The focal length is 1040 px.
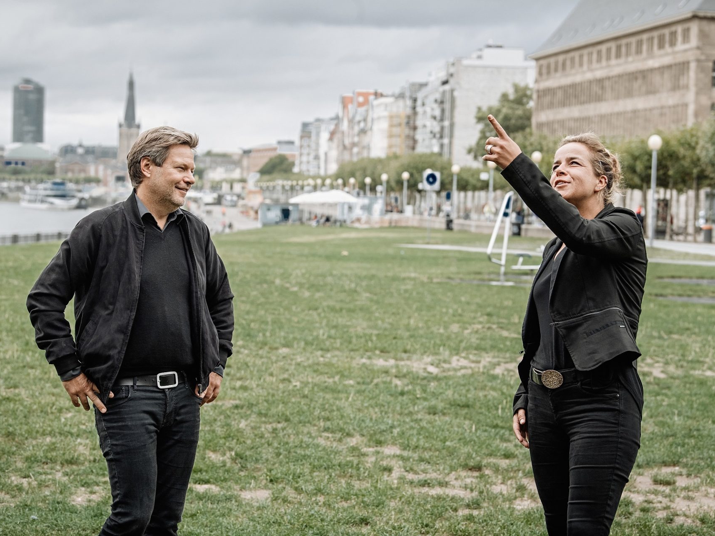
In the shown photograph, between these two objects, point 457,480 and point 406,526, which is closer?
point 406,526

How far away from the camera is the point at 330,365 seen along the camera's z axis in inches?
464

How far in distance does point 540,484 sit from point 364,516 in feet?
7.69

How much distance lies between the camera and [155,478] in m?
4.29

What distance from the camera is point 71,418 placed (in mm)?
8787

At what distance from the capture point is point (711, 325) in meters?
16.5

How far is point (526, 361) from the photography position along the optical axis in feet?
14.4

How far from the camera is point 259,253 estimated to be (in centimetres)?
3620

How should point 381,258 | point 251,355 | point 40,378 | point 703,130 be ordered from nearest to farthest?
point 40,378 → point 251,355 → point 381,258 → point 703,130

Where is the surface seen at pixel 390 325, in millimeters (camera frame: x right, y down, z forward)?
(490, 858, 15601)

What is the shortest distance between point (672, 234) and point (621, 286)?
191 feet

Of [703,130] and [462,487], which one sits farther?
[703,130]

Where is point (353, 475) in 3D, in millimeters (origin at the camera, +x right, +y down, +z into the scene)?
(-26, 1461, 7305)

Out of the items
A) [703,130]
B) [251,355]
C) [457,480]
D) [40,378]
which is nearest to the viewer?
[457,480]

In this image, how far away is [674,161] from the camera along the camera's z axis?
57930mm

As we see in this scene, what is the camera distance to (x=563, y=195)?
4.12 meters

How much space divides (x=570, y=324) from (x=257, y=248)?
120ft

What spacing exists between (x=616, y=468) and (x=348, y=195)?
241 feet

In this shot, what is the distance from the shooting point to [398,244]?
44965mm

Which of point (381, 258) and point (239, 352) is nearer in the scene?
point (239, 352)

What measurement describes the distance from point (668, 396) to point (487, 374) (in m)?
1.98

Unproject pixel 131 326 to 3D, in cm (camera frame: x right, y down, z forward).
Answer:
(-92, 24, 421)

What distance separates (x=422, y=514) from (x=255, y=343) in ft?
23.5
